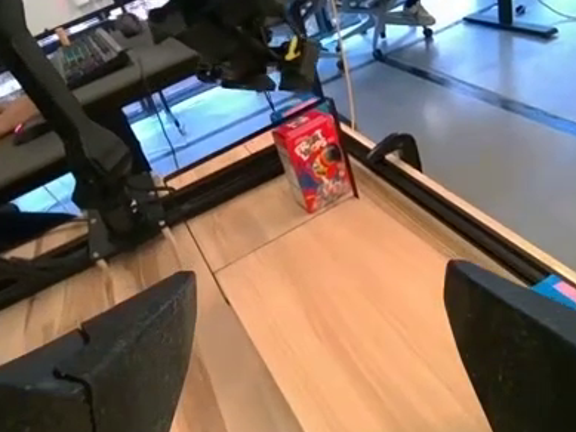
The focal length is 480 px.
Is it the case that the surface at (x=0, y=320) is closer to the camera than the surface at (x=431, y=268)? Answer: no
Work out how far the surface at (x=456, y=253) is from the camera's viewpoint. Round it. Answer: It's roughly 0.53 meters from the lens.
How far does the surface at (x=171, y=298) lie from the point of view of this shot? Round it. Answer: It's 0.09 meters away.
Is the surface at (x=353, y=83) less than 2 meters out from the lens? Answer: no
